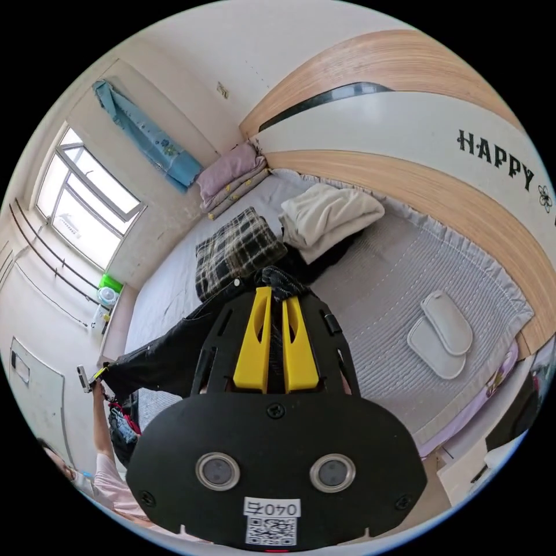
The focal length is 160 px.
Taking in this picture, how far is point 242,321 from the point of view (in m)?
0.085

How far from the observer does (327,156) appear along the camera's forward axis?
18.93 inches

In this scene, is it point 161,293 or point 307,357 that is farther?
point 161,293

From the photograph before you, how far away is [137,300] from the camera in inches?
61.10

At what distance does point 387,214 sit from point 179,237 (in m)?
1.954

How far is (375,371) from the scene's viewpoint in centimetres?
26.1

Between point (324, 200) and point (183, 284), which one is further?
point (183, 284)

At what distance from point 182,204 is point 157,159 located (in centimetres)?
55.3

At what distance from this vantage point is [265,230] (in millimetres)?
371

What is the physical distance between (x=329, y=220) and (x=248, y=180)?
1.072 m

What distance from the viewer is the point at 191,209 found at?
151.0cm

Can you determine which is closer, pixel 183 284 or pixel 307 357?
pixel 307 357

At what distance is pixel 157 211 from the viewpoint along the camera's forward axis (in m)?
1.368

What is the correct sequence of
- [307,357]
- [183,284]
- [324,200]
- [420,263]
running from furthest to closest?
[183,284]
[324,200]
[420,263]
[307,357]

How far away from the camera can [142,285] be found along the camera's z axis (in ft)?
5.815

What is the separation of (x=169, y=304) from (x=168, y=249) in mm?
1080

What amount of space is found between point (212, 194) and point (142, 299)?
1.362 meters

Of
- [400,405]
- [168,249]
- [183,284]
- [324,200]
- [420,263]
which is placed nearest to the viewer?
[400,405]

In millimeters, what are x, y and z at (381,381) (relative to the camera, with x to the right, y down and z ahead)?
(199, 190, 244)

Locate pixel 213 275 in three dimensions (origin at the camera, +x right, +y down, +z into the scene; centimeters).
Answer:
(-16.5, -2.0, 38.9)

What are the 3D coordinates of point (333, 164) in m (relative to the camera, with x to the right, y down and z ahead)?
(0.202, -0.438, 0.484)

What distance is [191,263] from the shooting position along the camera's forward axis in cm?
106.4

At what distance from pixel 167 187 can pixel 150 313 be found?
1242 mm
